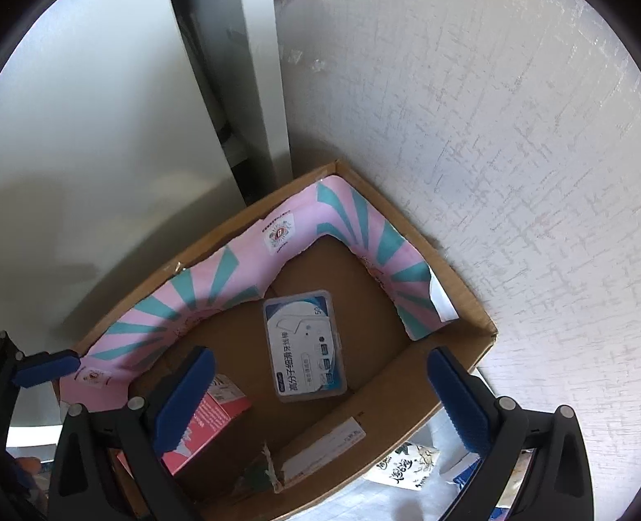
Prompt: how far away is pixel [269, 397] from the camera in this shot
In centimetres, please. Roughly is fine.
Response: ~18 cm.

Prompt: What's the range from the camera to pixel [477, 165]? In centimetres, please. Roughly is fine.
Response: ~9 cm.

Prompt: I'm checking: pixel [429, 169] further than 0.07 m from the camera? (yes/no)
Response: Yes.

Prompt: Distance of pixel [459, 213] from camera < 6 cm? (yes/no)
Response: No.

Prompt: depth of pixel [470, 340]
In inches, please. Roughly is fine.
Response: ~5 in.

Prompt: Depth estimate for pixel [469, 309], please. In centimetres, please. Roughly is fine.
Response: ~13 cm.

